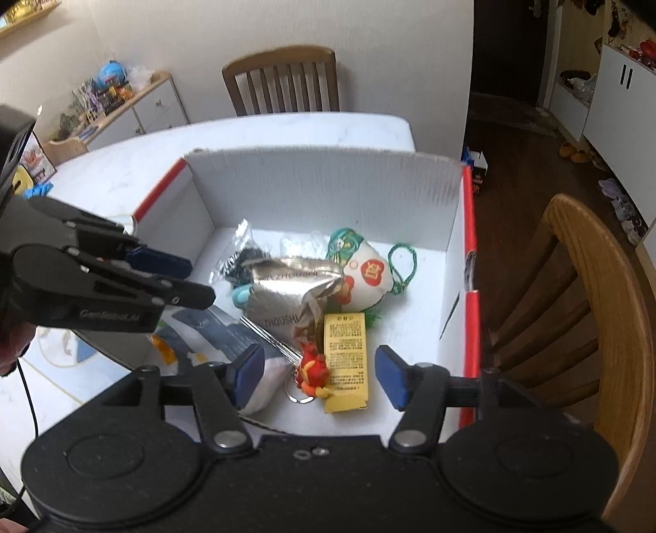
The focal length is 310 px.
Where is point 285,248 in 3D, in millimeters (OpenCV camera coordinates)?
(-40, -35, 327)

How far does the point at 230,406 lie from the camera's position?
0.227 feet

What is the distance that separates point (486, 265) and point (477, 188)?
44.1 cm

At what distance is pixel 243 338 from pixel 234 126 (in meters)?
0.49

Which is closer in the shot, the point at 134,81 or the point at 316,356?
the point at 316,356

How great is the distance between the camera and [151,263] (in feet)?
0.66

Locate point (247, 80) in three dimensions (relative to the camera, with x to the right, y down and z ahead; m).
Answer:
(-0.301, -0.810, 1.016)

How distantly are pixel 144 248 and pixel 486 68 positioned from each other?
9.522 ft

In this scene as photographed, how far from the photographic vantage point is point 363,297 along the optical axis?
9.40 inches

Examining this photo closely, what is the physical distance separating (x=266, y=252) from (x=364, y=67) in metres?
1.06

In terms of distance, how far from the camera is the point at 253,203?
1.044ft

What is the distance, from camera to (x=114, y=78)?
0.92m

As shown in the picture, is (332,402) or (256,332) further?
(256,332)

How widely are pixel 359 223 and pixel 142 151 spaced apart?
59.2 cm

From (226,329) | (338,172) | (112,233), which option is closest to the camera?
(112,233)

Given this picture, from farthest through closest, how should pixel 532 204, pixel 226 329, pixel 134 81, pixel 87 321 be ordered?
pixel 532 204, pixel 134 81, pixel 226 329, pixel 87 321

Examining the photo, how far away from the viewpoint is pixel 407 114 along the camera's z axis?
111.7 centimetres

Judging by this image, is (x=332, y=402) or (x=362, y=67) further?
(x=362, y=67)

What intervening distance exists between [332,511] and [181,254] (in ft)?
1.05

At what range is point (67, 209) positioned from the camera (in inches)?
6.23

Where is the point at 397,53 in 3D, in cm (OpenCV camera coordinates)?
(28.4, -86.3, 90.0)

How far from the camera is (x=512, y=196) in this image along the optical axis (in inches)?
54.61

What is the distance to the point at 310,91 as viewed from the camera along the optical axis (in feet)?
3.47
